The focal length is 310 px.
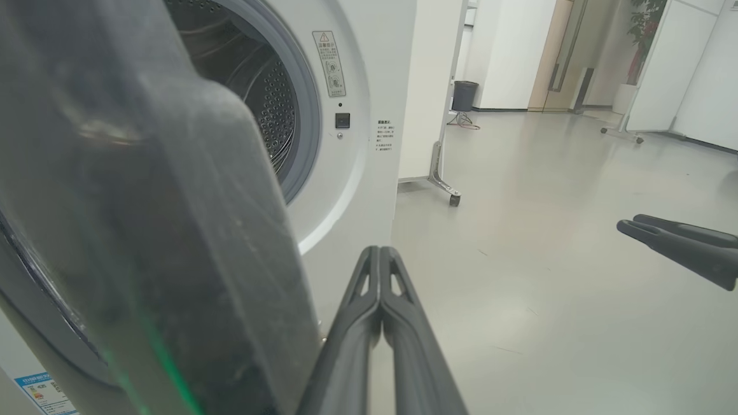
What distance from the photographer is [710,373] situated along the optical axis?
638 mm

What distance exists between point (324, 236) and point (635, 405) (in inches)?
26.96

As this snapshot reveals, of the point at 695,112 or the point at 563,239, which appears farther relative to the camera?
the point at 695,112

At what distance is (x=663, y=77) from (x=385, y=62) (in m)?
3.624

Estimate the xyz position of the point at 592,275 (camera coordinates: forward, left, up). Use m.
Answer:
(0.931, -0.684, -0.209)

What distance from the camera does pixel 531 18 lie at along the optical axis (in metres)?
3.009

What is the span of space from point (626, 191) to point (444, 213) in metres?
1.171

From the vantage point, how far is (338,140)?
0.454 m

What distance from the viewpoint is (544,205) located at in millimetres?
1361

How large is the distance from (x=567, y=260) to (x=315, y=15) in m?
1.020

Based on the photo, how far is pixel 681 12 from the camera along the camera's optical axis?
7.967 feet

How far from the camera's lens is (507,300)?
806 mm

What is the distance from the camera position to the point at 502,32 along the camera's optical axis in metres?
3.003

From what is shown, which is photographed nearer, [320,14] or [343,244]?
[320,14]

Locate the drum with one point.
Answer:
[264,109]

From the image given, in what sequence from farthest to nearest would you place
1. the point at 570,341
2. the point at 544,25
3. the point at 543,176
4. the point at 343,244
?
the point at 544,25 > the point at 543,176 > the point at 570,341 > the point at 343,244

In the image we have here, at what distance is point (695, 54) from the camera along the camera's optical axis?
8.719 feet

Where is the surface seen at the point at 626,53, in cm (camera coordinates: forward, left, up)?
(351.9, -296.7, 178.7)
